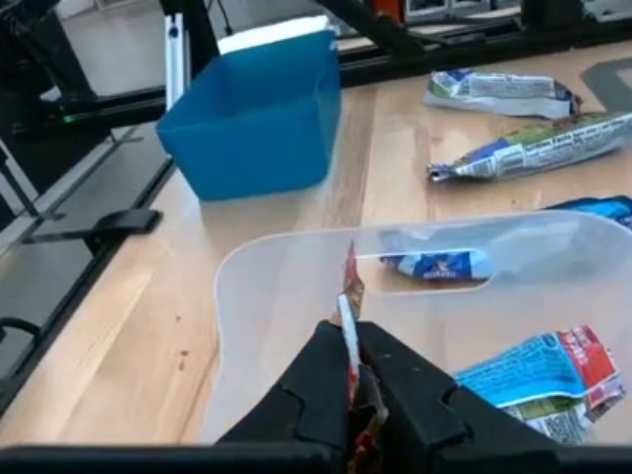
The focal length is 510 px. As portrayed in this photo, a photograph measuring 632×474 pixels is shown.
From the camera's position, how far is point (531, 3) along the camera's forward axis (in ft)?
1.628

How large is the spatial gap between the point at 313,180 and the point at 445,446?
1.095 feet

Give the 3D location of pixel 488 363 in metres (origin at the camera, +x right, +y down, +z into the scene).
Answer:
(0.064, 0.047, 0.188)

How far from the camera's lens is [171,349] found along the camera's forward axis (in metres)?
0.276

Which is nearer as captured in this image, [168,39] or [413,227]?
[413,227]

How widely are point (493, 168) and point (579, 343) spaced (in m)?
0.175

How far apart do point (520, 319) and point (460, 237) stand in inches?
2.04

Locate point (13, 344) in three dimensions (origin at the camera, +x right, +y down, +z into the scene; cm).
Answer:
(-17.8, 6.3, 29.0)

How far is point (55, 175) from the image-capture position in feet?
8.884

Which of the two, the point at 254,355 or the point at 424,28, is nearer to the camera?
the point at 254,355

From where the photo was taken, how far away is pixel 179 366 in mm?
263

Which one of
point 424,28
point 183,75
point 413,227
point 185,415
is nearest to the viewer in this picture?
point 185,415

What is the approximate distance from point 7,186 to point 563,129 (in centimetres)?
259.4

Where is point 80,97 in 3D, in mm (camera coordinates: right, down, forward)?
(-296, -175, 634)

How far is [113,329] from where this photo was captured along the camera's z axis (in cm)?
30.1

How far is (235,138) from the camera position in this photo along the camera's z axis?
1.188 ft

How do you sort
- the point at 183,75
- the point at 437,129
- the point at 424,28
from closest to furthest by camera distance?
the point at 437,129, the point at 183,75, the point at 424,28

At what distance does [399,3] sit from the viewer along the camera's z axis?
2.111 m

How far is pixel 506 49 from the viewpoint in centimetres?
50.0

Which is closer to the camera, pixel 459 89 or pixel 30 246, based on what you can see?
pixel 459 89

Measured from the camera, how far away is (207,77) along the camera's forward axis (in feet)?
1.540

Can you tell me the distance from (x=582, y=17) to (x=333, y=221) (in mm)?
341

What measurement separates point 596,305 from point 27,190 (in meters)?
2.741
